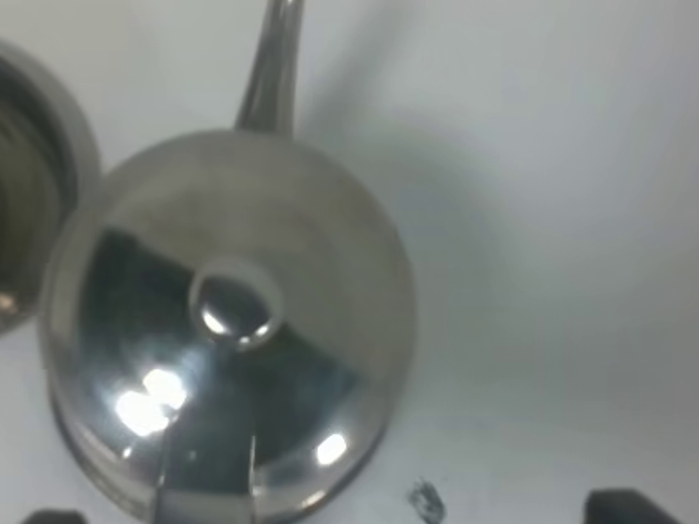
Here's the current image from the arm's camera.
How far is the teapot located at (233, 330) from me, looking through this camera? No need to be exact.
Somewhere near 18 centimetres.
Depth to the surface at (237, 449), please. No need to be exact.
The depth is 18 centimetres.
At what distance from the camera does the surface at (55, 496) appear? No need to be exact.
About 27 centimetres.
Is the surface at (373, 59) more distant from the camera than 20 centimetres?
Yes.
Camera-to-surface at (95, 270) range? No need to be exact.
About 18 centimetres from the camera.
